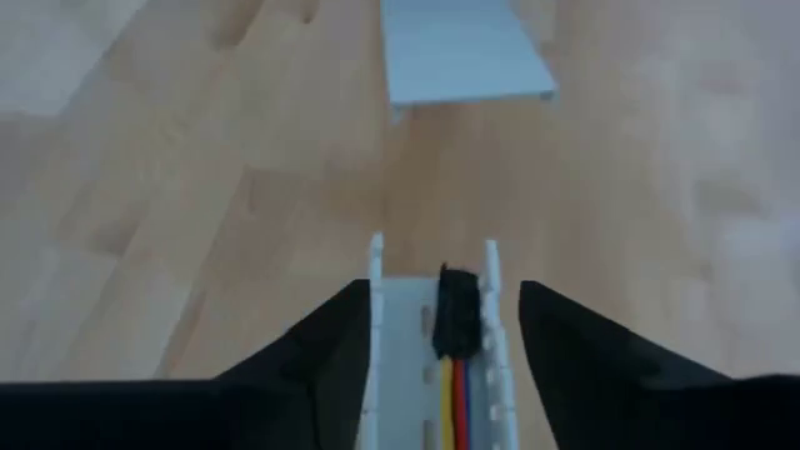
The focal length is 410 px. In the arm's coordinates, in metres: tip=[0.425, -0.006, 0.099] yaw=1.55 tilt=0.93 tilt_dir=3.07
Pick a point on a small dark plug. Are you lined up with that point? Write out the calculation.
Small dark plug: at (456, 311)
Spot straight below the gripper: (412, 375)
Gap right in the picture ~ 0.018 m
Gap up in the picture ~ 0.024 m
Picture right, in the arm's axes = (cos(yaw), sin(yaw)) = (cos(1.55), sin(1.55)) = (0.021, 1.000)
Picture up, in the arm's axes = (-sin(yaw), cos(yaw)) = (-1.000, 0.021)
Move = gap right * picture right + gap up * picture up = 0.018 * (0.021, 1.000) + 0.024 * (-1.000, 0.021) = (-0.024, 0.019) m
Target = tip + move = (0.425, -0.006) + (-0.024, 0.019) = (0.401, 0.013) m
Length of the move = sqrt((-0.024)**2 + 0.019**2) = 0.031 m
Lined up (within 0.02 m)? 0.031 >= 0.02, so no
